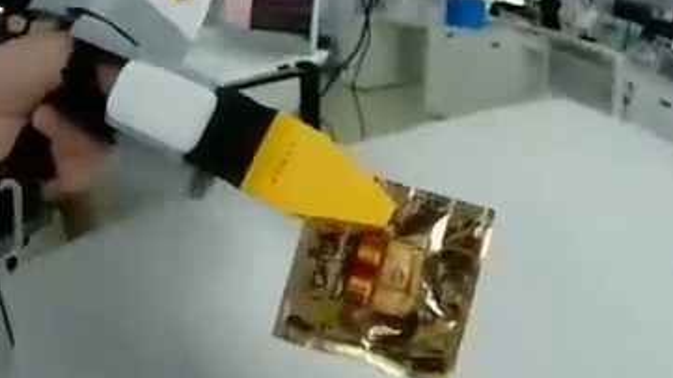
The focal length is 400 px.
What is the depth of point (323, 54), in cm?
44.6
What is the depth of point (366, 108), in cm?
308.4
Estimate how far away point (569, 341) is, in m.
0.27
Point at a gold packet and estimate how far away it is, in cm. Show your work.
Location: (375, 297)
Endpoints: (297, 251), (473, 300)
Size in the image = sqrt((473 - 297)^2 + (300 - 251)^2) = 183 px
Real size ≈ 6.3 cm
Depth = focal length * real size / size in the image = 400 * 6.3 / 183 = 13.8 cm
